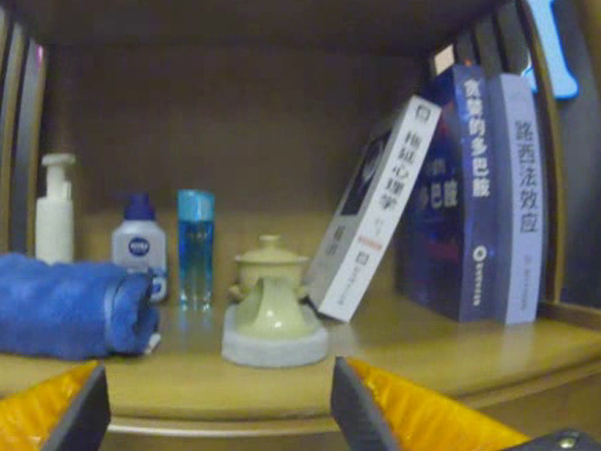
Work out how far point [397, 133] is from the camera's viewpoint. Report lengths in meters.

0.430 m

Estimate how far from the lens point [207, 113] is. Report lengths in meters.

0.561 m

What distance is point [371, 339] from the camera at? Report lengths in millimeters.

358 mm

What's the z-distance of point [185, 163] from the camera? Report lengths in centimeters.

55.6 cm

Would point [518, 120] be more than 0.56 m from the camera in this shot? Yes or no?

no

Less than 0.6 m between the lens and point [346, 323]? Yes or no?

yes

